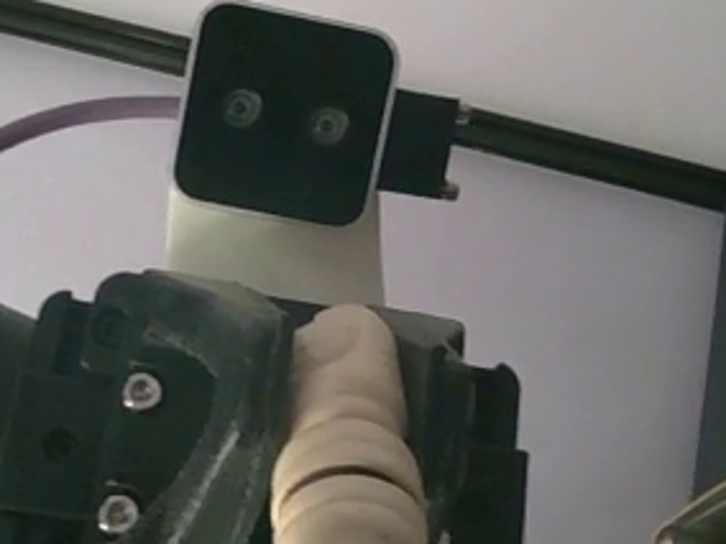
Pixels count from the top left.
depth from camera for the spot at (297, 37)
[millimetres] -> Approximately 201 mm
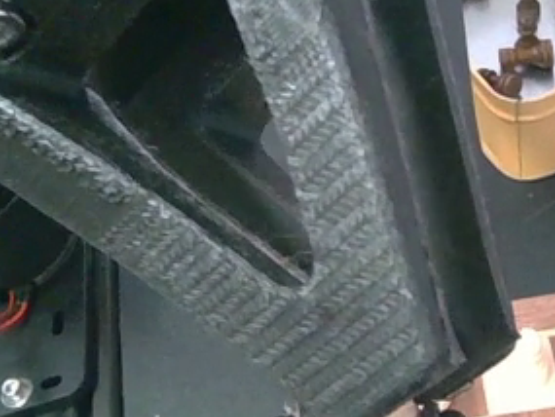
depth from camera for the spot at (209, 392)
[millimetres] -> Approximately 367 mm
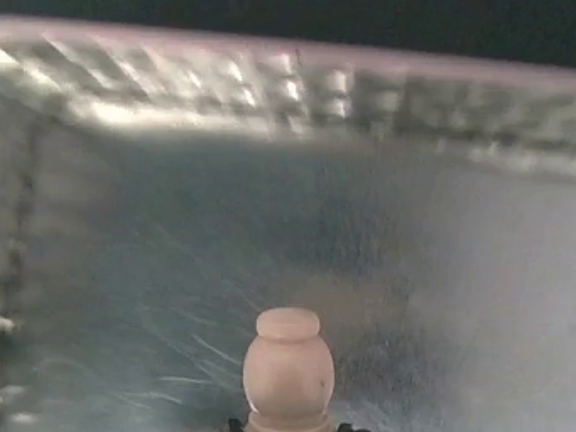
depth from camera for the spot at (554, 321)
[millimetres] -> Approximately 136 mm
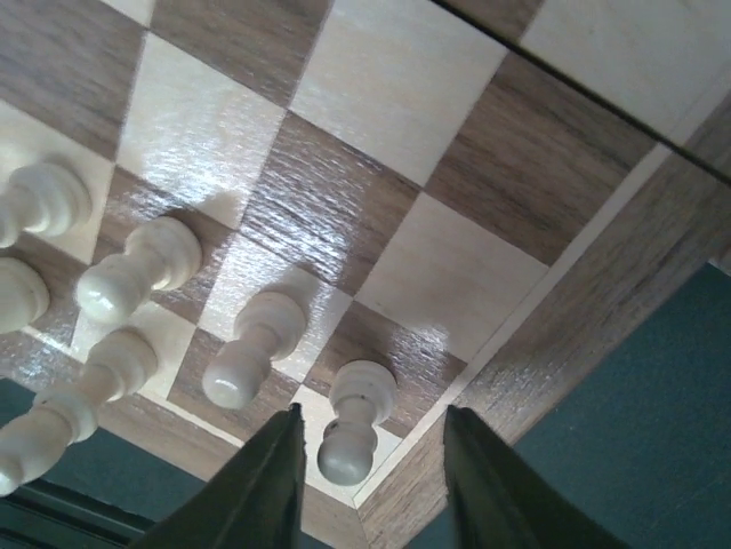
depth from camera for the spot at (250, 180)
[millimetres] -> Approximately 94 mm
